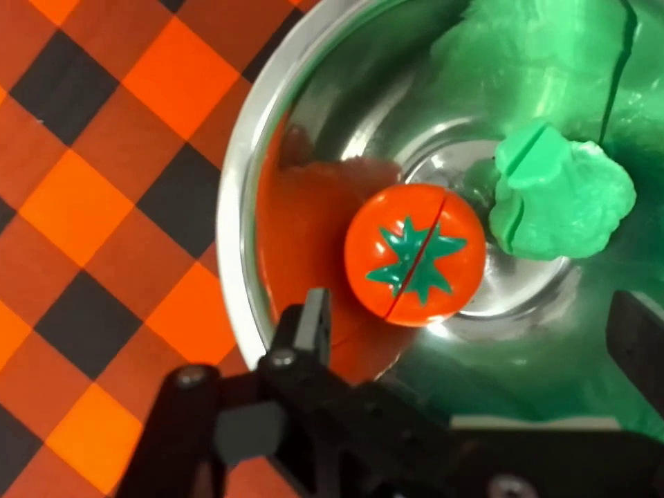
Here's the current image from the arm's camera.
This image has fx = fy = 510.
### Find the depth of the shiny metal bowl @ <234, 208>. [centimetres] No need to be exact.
18 centimetres.

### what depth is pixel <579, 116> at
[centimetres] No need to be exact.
20 centimetres.

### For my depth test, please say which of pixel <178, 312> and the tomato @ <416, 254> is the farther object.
Pixel <178, 312>.

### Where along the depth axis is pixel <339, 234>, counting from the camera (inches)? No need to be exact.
9 inches.

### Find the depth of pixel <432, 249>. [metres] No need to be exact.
0.20 metres.

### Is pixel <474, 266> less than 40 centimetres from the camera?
Yes.

